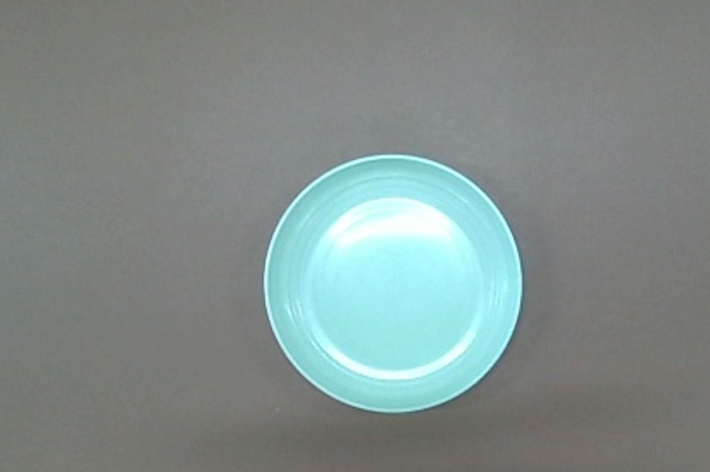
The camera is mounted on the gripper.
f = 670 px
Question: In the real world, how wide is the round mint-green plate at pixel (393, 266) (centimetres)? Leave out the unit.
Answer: 19.6

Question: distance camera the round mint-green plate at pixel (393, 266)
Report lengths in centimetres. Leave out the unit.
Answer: 52.8

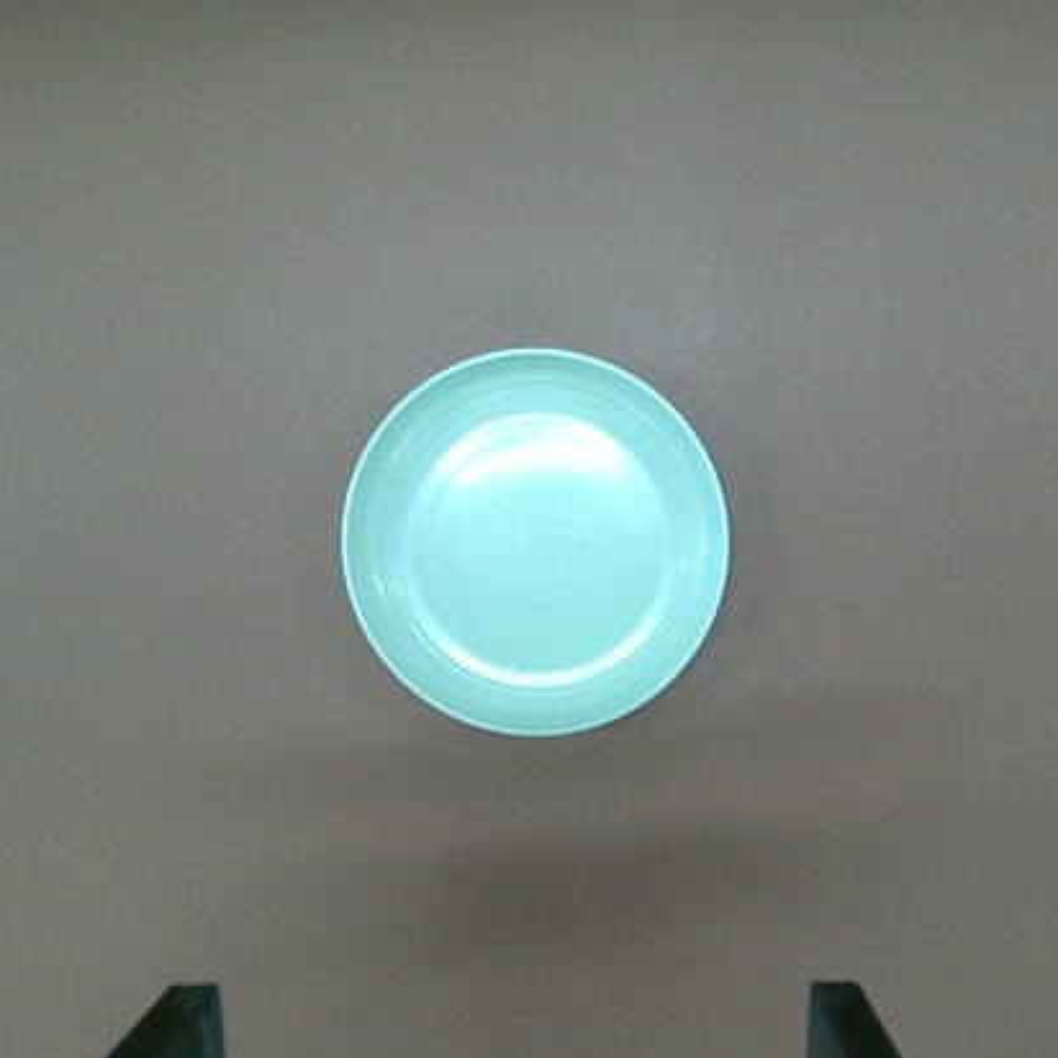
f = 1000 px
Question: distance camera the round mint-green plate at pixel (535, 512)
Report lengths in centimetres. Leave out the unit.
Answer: 52.4

